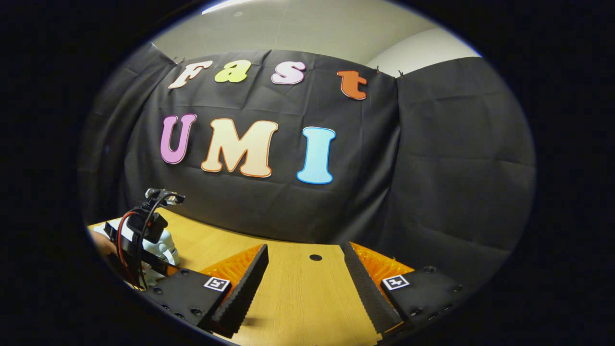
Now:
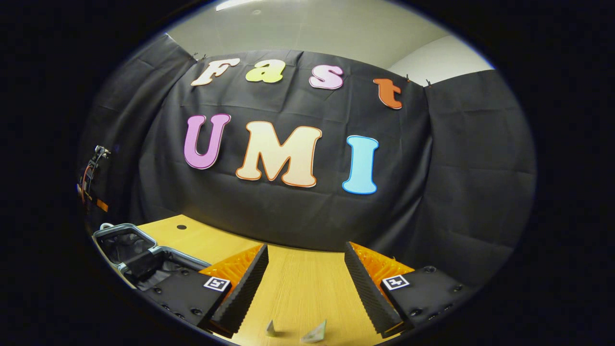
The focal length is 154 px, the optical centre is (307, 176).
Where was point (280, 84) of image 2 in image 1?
[244, 83]
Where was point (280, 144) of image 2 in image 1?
[239, 138]
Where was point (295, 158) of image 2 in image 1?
[251, 151]
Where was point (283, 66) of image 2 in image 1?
[249, 66]
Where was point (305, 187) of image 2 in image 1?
[261, 177]
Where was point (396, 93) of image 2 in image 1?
[361, 84]
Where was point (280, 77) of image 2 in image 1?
[245, 76]
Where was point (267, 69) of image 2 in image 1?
[234, 69]
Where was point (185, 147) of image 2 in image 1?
[161, 145]
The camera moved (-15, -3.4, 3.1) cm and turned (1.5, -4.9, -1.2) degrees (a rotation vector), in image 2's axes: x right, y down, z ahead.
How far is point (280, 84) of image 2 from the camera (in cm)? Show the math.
In image 1: (244, 83)
Lens distortion: too large to triangulate
Depth by eye: about 69.9 cm
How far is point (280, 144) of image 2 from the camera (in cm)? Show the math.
In image 1: (239, 138)
Lens distortion: too large to triangulate
Depth by eye: about 69.2 cm
